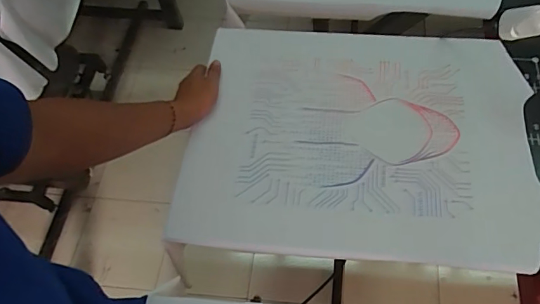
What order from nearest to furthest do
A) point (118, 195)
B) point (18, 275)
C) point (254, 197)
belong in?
point (18, 275) → point (254, 197) → point (118, 195)

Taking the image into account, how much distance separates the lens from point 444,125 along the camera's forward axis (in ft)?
2.179

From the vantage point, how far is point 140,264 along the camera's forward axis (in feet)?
5.646

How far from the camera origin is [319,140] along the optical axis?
0.682 meters

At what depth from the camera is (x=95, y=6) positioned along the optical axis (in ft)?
8.076

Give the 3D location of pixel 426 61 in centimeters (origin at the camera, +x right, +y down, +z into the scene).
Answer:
(27.7, -16.0, 73.4)

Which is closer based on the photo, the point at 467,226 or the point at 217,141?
the point at 467,226

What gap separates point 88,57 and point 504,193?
1.670m

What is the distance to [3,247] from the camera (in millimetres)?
305

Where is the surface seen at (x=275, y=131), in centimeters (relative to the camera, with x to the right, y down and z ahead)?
(1.1, -3.4, 69.9)

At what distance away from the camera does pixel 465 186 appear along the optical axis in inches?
23.89

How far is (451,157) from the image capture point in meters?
0.632

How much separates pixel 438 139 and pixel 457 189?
8.7 cm

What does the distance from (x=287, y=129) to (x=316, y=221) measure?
0.169m

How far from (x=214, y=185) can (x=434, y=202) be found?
325 millimetres

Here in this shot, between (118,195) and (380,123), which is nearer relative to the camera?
(380,123)

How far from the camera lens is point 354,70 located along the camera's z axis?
0.749 metres

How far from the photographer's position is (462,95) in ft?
2.258

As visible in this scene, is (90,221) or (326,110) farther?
(90,221)

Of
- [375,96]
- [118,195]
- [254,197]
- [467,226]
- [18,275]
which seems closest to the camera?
[18,275]

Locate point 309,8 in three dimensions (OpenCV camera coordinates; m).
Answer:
(0.082, -0.287, 0.855)

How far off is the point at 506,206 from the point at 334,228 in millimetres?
247

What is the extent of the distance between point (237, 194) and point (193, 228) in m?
0.080
